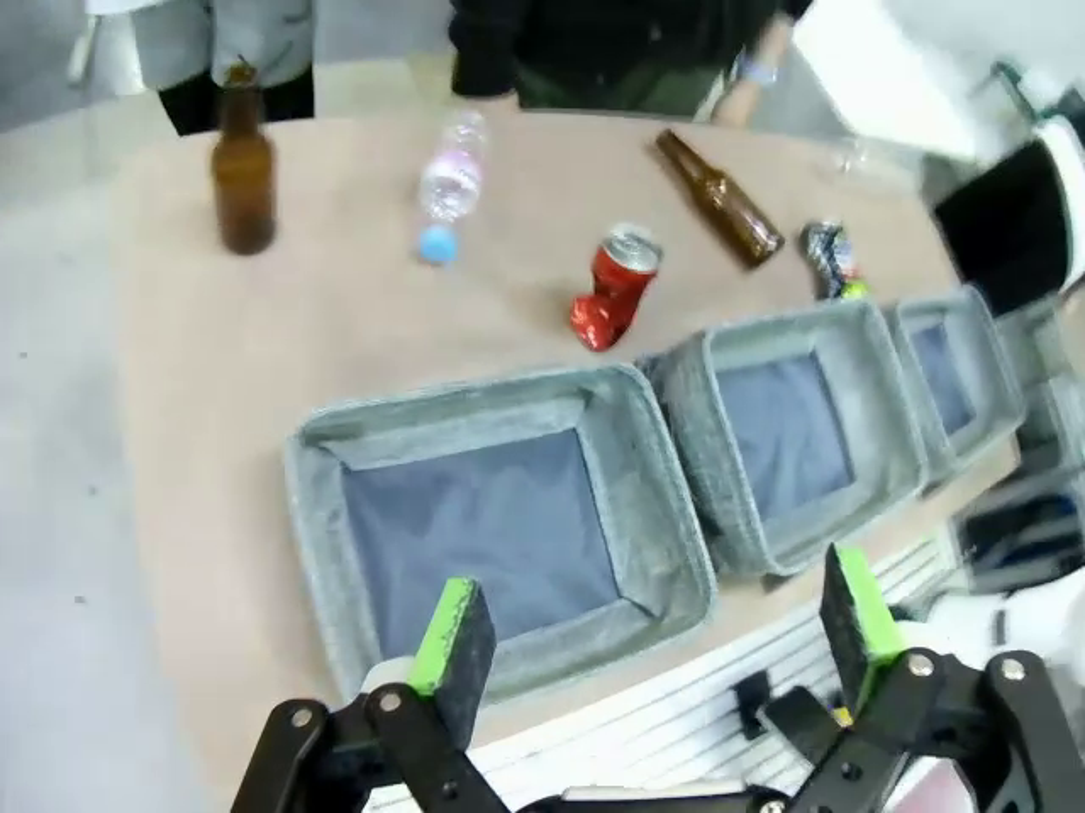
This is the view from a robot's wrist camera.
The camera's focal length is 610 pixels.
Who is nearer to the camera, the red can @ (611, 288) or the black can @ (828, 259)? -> The red can
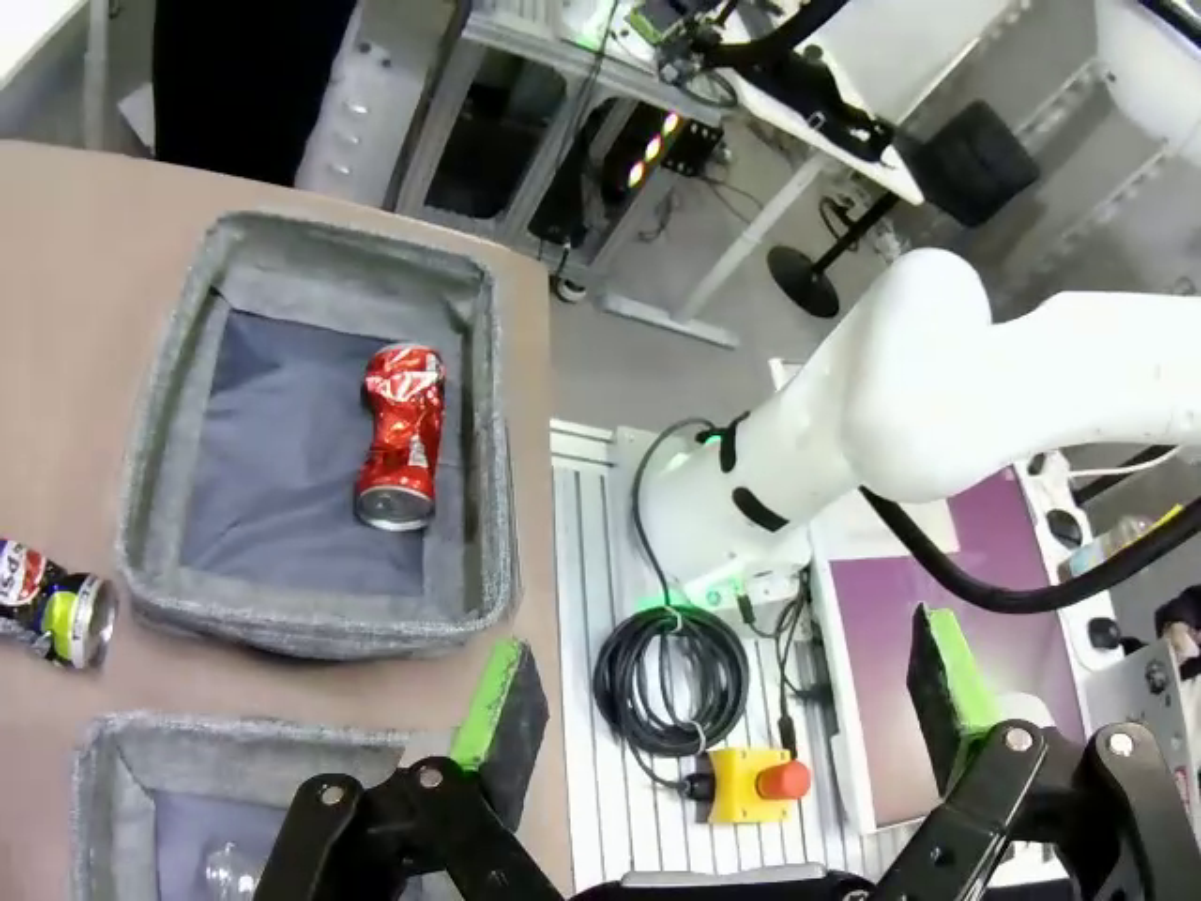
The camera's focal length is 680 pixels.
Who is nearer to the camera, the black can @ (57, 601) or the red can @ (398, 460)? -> The black can
